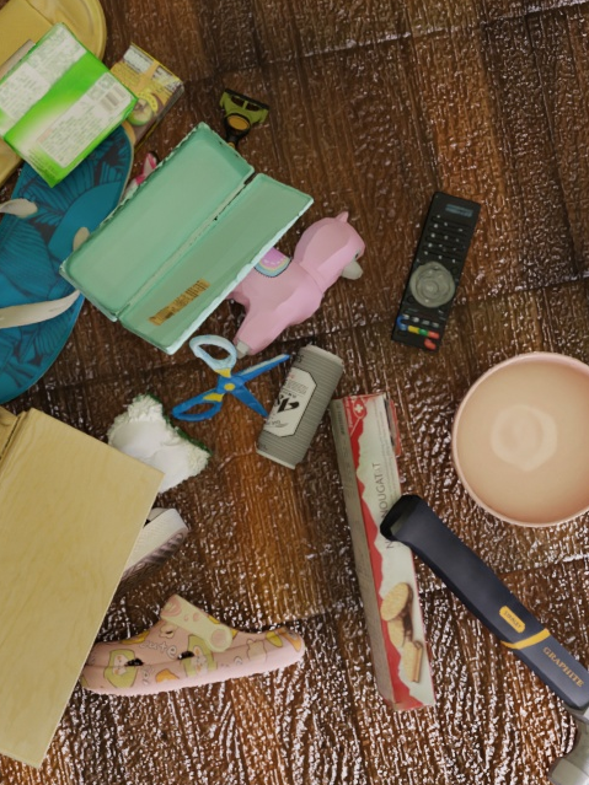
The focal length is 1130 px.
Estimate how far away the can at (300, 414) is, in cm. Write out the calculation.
Edges: (325, 350), (274, 462)
Real span across the view ≈ 11.0 cm
Span in the image = √((325 − 274)² + (462 − 350)²) = 123 px
Depth = focal length × real span ÷ span in the image = 1130 × 11.0 ÷ 123 = 101.1 cm
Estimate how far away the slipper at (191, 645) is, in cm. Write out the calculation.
Edges: (79, 681), (302, 638)
Real span across the view ≈ 19.6 cm
Span in the image = √((302 − 79)² + (681 − 638)²) = 227 px
Depth = focal length × real span ÷ span in the image = 1130 × 19.6 ÷ 227 = 97.6 cm
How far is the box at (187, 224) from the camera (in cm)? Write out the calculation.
Edges: (249, 164), (108, 318)
Real span across the view ≈ 17.7 cm
Span in the image = √((249 − 108)² + (318 − 164)²) = 209 px
Depth = focal length × real span ÷ span in the image = 1130 × 17.7 ÷ 209 = 95.7 cm
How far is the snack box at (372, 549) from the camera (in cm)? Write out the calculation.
Edges: (356, 395), (410, 709)
Real span across the view ≈ 28.0 cm
Span in the image = √((410 − 356)² + (709 − 395)²) = 319 px
Depth = focal length × real span ÷ span in the image = 1130 × 28.0 ÷ 319 = 99.2 cm
